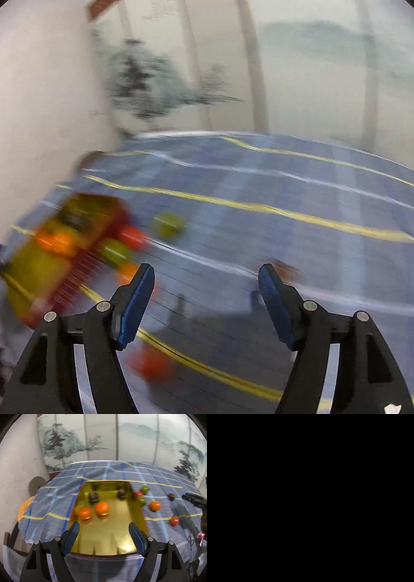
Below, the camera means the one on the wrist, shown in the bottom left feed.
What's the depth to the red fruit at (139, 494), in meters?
0.260 m
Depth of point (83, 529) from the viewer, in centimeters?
20.6 cm
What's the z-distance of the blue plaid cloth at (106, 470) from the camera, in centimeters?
41.1 cm
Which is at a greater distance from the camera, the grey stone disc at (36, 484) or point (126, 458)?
the grey stone disc at (36, 484)
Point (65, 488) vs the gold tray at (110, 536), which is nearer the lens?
the gold tray at (110, 536)
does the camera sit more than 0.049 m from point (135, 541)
yep
